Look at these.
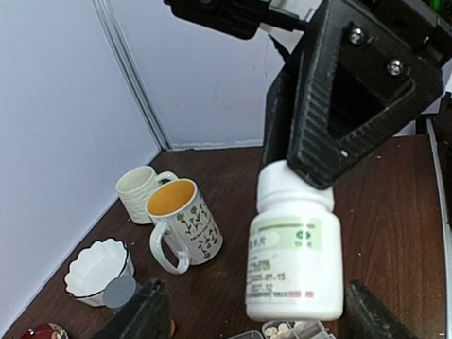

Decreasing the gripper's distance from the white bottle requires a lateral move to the right.
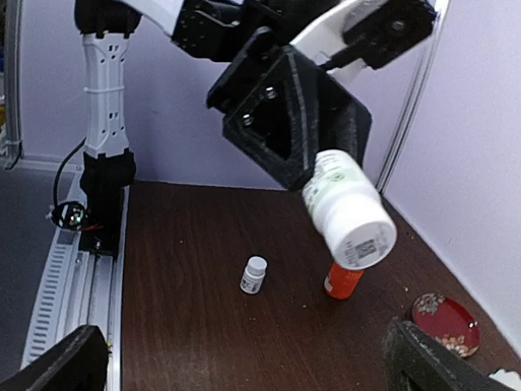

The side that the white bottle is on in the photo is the right.
